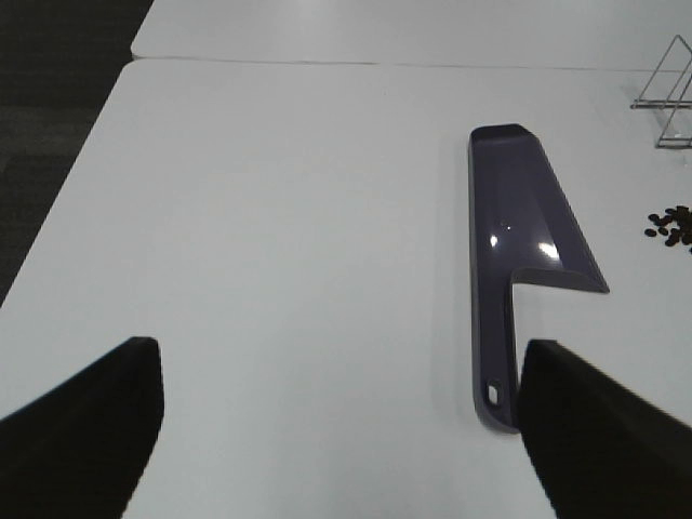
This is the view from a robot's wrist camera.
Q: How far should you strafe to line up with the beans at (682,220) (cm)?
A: Right by 29.2 cm.
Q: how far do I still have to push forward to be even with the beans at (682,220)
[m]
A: 0.326 m.
